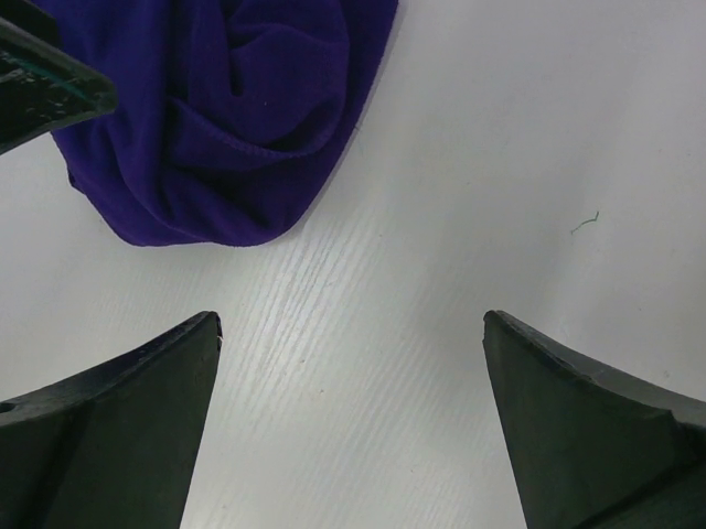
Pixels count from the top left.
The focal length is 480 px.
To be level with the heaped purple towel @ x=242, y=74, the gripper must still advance 15.6 centimeters.
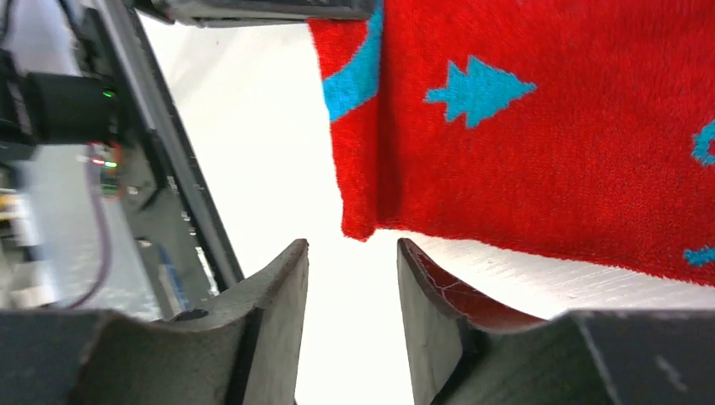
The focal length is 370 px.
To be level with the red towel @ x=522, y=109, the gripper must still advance 3.3 centimeters.
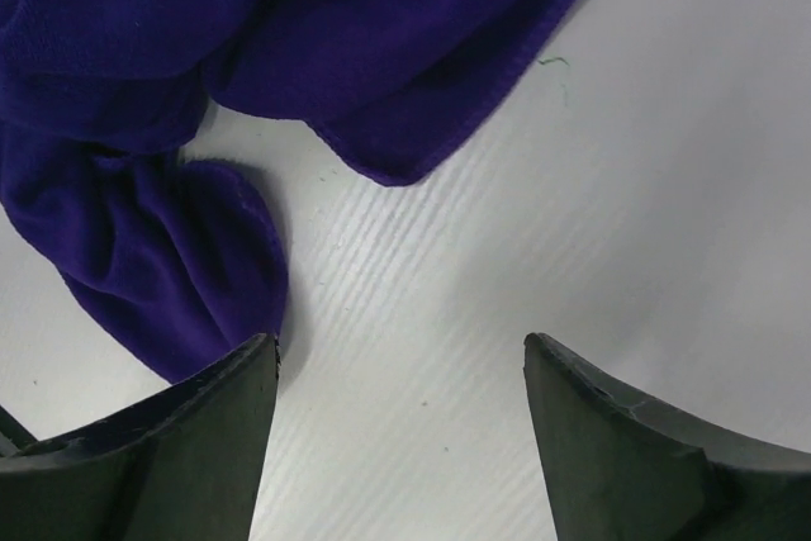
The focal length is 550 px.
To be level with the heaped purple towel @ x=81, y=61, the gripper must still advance 7.4 centimeters.
